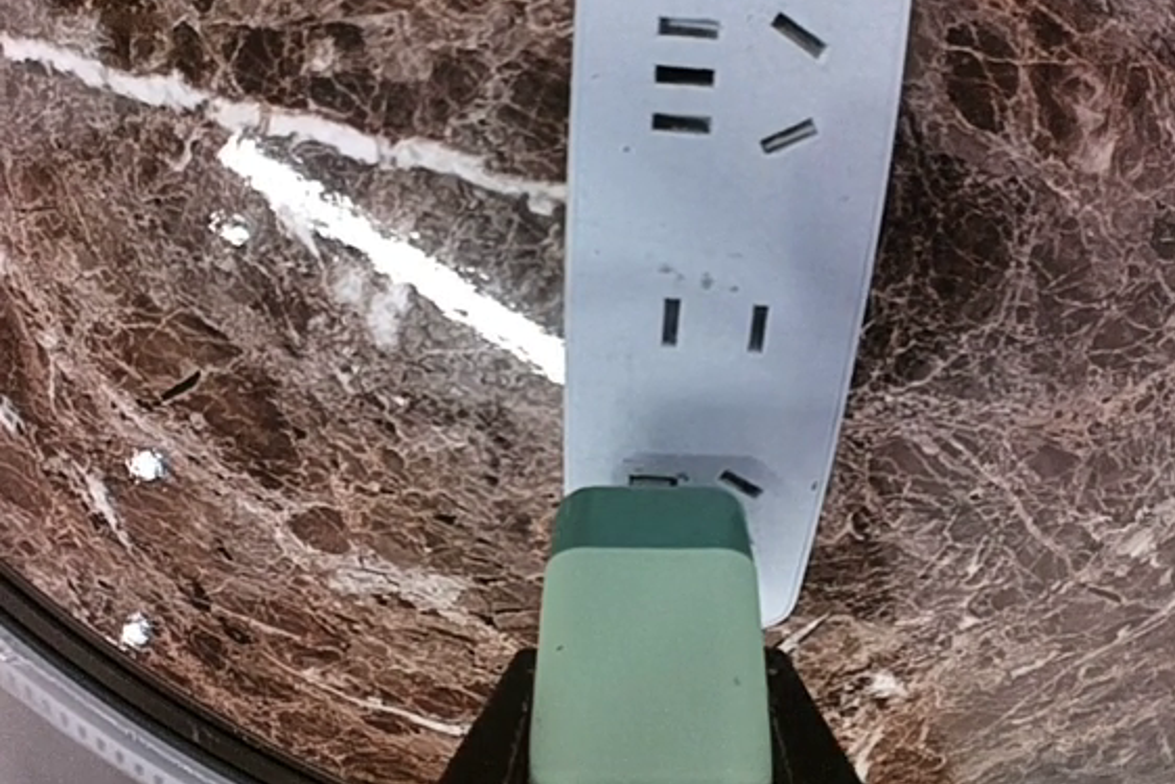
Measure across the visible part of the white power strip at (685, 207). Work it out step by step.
True size: about 4.2 cm
Edges: (571, 199), (878, 221)
Apparent size = sqrt((878 - 571)^2 + (221 - 199)^2) = 308 px
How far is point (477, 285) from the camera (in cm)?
13.2
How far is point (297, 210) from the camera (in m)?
0.13
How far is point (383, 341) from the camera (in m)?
0.14
